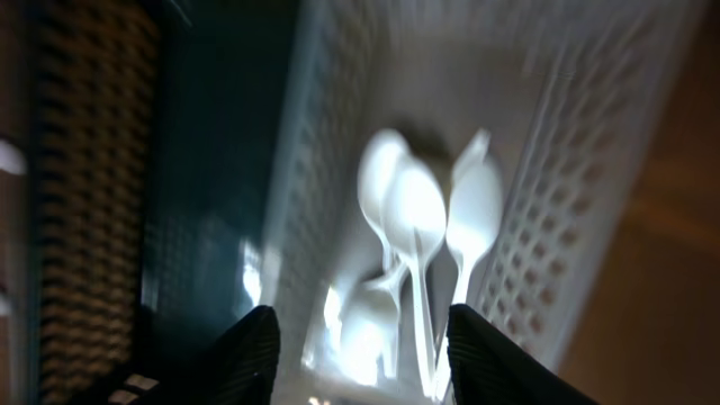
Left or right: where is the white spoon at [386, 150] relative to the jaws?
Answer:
right
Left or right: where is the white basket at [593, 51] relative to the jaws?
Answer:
right
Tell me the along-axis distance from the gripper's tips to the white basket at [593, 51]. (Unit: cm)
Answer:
approx. 15.3 centimetres
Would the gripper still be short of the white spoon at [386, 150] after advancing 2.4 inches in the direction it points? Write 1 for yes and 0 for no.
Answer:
1
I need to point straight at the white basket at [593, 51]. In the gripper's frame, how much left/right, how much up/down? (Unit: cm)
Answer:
right by 13.5 centimetres, then up by 6.3 centimetres
